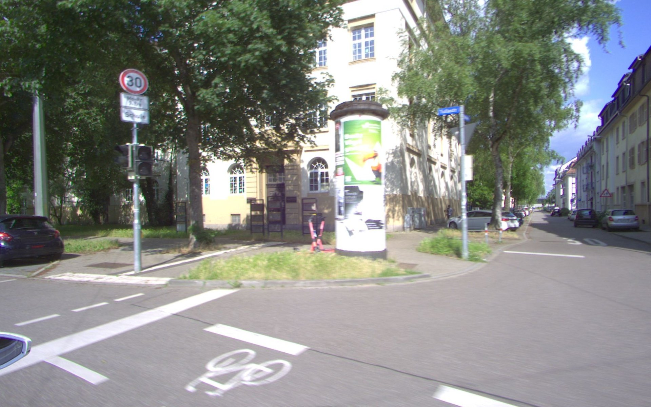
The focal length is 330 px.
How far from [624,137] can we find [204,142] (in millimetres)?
39971

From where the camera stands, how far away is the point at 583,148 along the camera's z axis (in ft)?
195

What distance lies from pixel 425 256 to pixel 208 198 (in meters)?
20.1

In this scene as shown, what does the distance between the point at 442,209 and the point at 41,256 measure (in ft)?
95.3

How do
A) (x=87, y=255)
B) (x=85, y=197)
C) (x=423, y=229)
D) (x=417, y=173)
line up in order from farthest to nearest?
1. (x=85, y=197)
2. (x=417, y=173)
3. (x=423, y=229)
4. (x=87, y=255)

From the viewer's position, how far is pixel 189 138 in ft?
38.5

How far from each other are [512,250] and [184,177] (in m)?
23.7

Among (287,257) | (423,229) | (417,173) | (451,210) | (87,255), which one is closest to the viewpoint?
(287,257)

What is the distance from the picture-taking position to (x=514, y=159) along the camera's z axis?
26.4 metres

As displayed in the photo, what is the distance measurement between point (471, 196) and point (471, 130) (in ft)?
176

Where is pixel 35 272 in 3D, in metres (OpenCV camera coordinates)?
(-7.16, 1.49, 8.20)

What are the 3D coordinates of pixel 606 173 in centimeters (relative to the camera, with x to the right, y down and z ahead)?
(3471, -433, 4111)

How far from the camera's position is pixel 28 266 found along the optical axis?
9.38 metres

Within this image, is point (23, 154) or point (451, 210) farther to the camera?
point (451, 210)

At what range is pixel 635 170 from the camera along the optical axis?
29397 millimetres

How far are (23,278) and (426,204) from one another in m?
23.8

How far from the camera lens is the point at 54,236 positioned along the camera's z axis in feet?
33.8

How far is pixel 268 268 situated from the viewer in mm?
7637

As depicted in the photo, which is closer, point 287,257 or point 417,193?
point 287,257

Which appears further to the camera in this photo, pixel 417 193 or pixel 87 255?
pixel 417 193

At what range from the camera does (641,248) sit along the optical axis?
1372 cm

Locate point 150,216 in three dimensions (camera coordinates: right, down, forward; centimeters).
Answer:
(-1664, 65, 3155)

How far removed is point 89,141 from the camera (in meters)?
18.7
